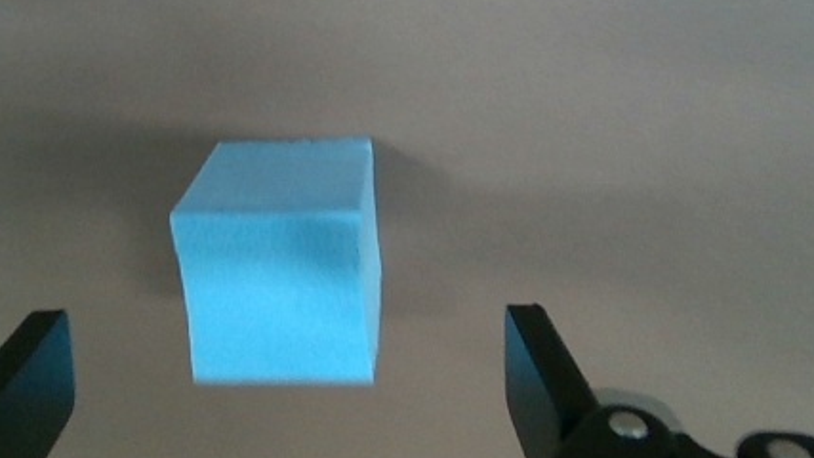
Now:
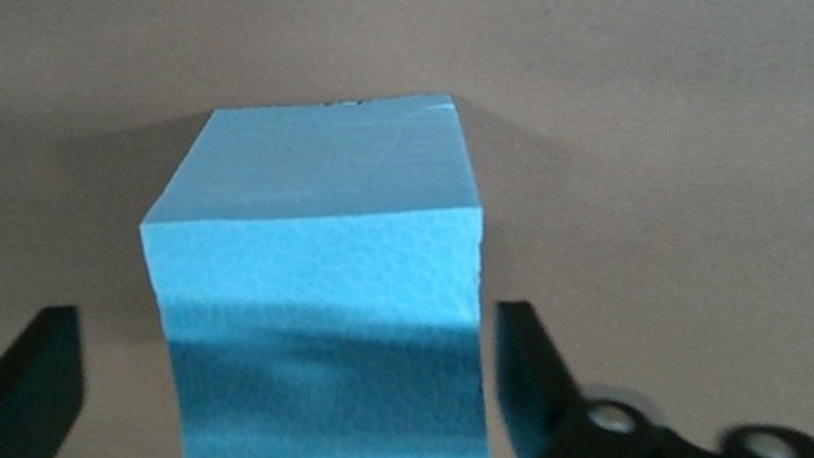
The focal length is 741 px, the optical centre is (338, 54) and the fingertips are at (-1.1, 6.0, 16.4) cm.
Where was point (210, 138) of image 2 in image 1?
[218, 154]
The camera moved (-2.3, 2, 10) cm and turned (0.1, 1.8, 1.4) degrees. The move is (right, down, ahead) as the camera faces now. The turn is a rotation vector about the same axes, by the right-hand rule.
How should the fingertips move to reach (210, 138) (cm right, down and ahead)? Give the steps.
In image 1: (218, 154)
Lens distortion: small, but there's too little parallax to triangulate reliably
Depth by eye: about 16.4 cm
Right of the camera = (x - centre x) * depth / focal length = (210 - 338) * 16.4 / 741 = -2.8 cm
Down from the camera = (y - centre y) * depth / focal length = (138 - 54) * 16.4 / 741 = 1.9 cm
From the fingertips = (right, down, depth) - fingertips = (-2.8, 1.9, 16.4) - (-1.1, 6.0, 16.4) = (-1.7, -4.1, 0.0) cm
Would closing now pinch that exact spot? no
